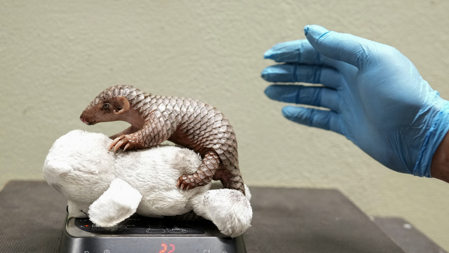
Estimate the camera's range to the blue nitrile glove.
Roughly 50.5 cm
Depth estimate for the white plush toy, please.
Roughly 41.2 cm
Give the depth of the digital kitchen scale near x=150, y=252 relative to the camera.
Roughly 39.4 cm
